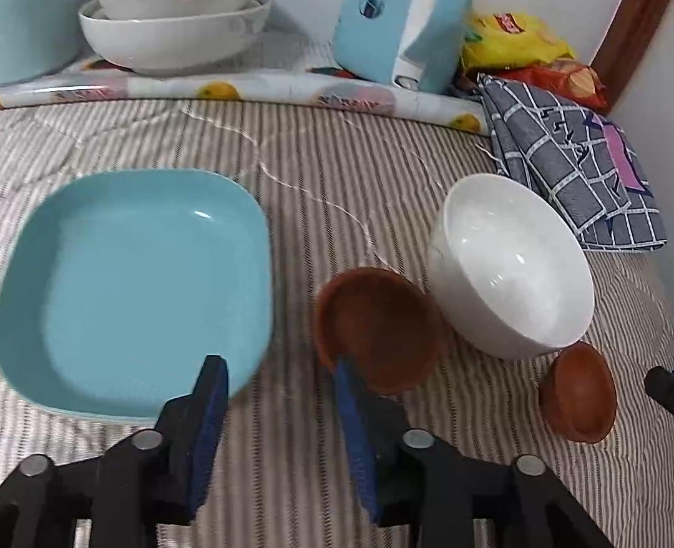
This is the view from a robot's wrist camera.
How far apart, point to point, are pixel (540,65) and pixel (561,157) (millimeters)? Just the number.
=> 200
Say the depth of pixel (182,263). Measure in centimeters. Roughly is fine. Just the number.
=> 20
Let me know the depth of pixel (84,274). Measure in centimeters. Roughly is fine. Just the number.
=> 18
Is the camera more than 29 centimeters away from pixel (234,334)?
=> No
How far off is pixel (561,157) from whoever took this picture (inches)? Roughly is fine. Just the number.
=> 12
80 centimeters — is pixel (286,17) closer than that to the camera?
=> Yes
